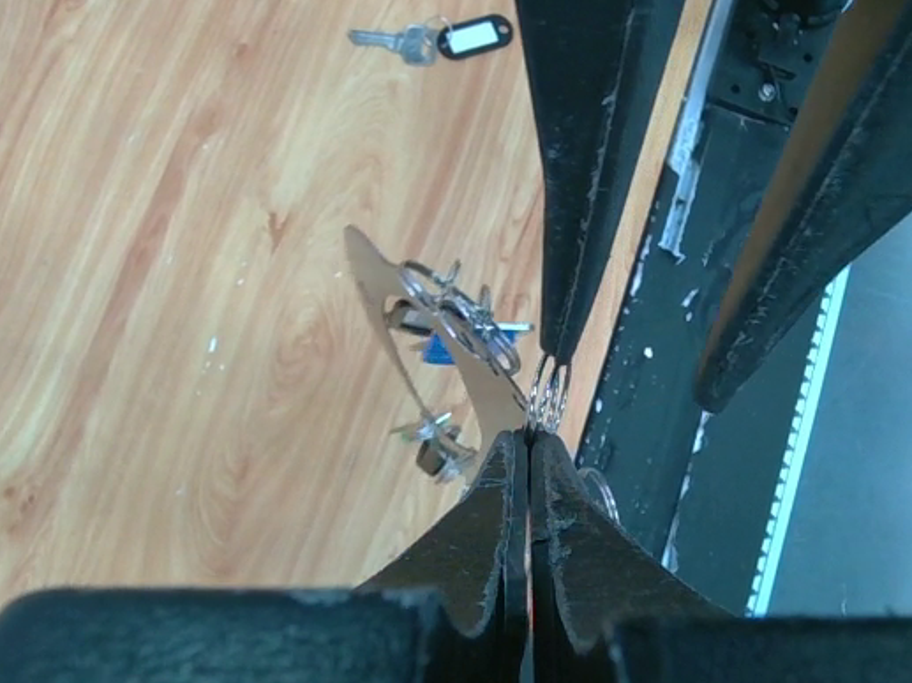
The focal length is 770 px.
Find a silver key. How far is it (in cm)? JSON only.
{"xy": [410, 41], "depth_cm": 46.1}
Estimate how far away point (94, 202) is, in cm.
42.0
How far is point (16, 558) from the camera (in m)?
0.387
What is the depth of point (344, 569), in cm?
41.0
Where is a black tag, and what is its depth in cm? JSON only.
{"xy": [477, 36], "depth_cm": 46.6}
